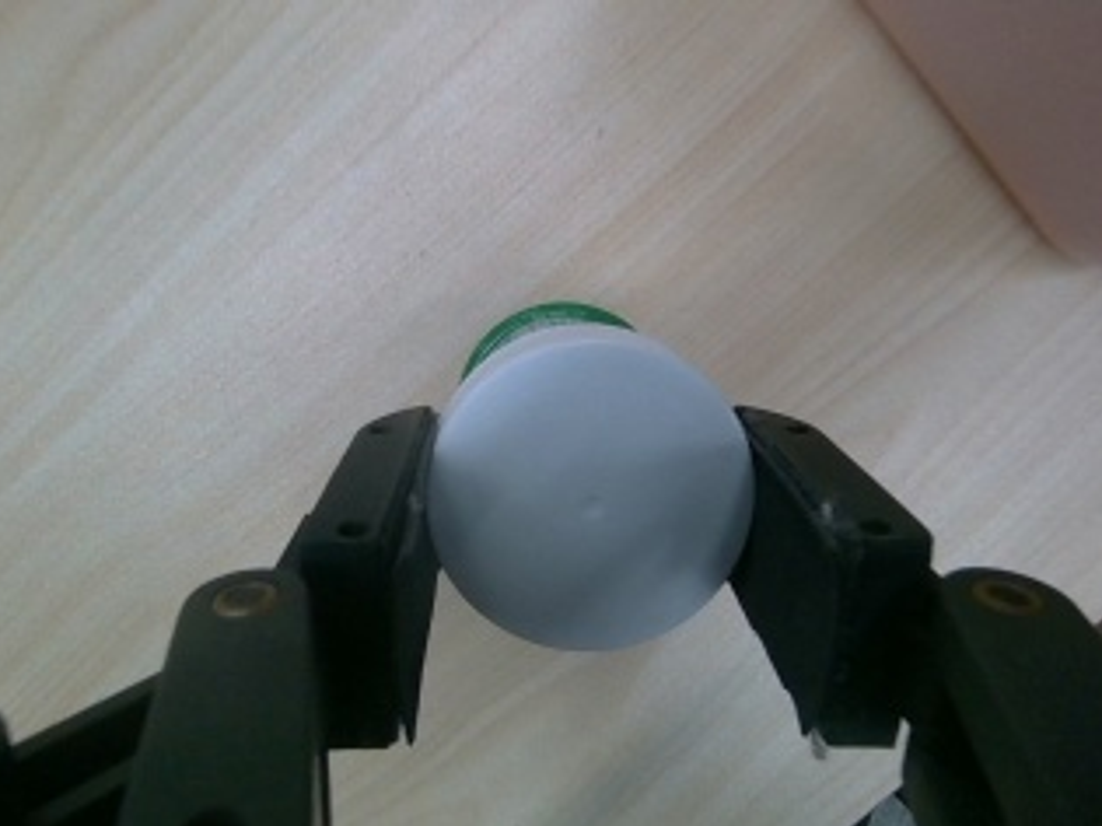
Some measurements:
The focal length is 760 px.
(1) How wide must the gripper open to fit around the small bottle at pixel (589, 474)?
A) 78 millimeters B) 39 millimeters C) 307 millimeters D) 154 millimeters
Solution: B
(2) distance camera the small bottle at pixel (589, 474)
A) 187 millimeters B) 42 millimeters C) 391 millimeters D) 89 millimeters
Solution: D
